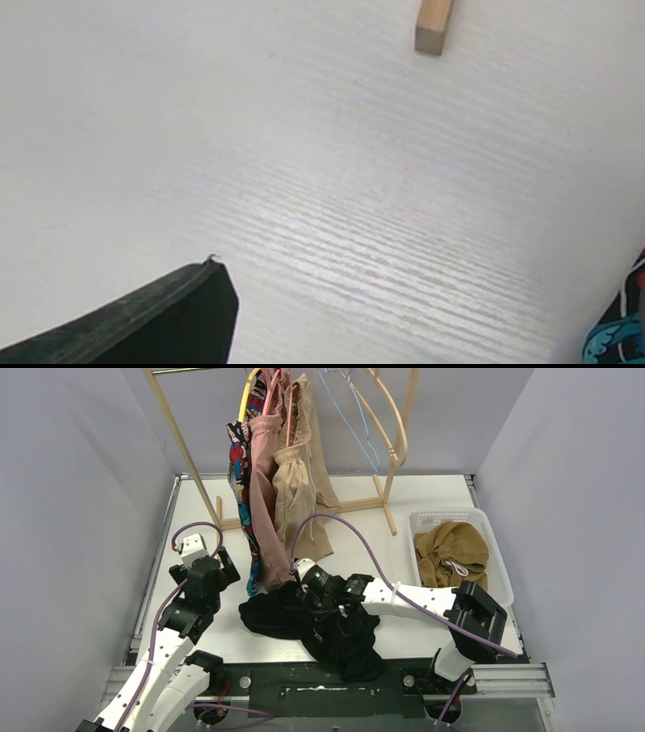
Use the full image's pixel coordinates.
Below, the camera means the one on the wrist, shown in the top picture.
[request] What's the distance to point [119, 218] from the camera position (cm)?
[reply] 32.0
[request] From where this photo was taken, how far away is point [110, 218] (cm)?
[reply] 32.0
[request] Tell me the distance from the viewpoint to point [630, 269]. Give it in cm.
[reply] 29.5
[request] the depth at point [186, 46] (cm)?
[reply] 33.7
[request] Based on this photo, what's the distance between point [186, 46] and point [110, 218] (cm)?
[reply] 8.1
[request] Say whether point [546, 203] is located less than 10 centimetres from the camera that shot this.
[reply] No
